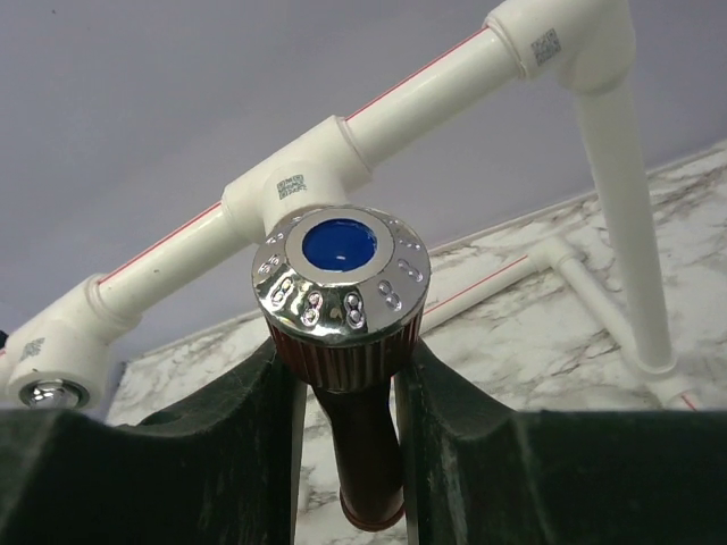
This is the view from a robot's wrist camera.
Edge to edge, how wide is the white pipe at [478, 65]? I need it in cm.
2.2 centimetres
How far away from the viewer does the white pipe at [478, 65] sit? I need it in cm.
17.4 centimetres
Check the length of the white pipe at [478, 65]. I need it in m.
0.069 metres
